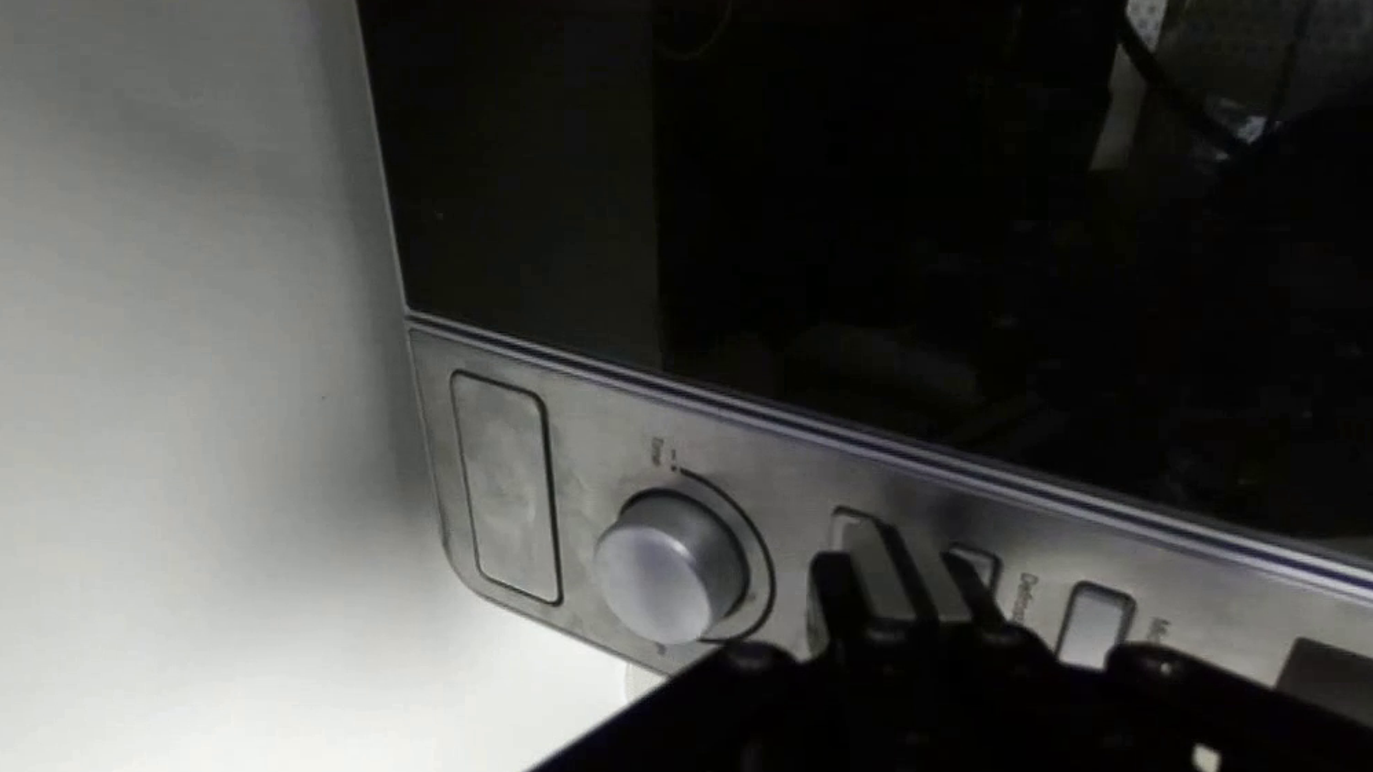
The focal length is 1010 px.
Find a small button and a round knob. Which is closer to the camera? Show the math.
Small button: at (1099, 608), depth: about 15.7 cm
Round knob: at (672, 571), depth: about 19.4 cm
Comparison: 15.7 < 19.4
Closer: small button
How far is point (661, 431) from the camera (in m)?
0.191
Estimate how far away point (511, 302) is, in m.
0.196
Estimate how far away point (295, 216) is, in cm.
19.6
